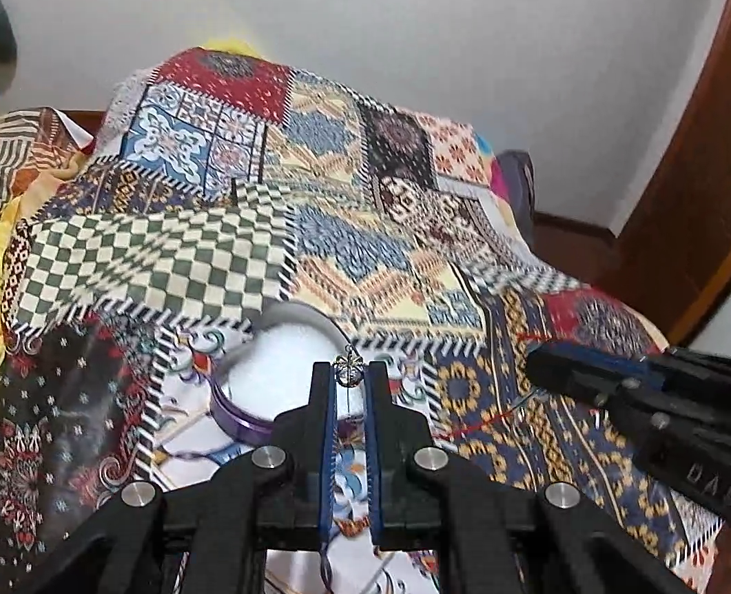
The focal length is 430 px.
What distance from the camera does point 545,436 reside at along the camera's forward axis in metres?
0.321

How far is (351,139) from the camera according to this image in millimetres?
703

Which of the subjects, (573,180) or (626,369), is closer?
(626,369)

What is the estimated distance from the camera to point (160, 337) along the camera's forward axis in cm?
27.0

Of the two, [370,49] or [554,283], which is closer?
[554,283]

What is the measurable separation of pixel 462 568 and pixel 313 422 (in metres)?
0.048

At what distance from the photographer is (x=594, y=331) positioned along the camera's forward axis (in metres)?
0.406

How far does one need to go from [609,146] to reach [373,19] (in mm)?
1322

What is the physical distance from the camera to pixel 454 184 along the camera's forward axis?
76.1 centimetres

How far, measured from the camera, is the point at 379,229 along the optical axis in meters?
0.482

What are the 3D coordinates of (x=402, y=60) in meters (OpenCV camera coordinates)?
(0.141, -0.853, 1.361)

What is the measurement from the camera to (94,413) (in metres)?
0.224

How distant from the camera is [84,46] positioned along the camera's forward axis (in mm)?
1045

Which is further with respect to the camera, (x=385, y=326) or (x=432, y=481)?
(x=385, y=326)

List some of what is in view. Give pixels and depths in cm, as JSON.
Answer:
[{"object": "small silver charm", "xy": [348, 369], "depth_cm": 15.1}]

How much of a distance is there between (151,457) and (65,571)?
0.192m

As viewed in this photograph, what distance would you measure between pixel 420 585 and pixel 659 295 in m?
2.045

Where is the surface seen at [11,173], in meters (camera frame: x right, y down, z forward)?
(-0.711, -0.233, 0.601)
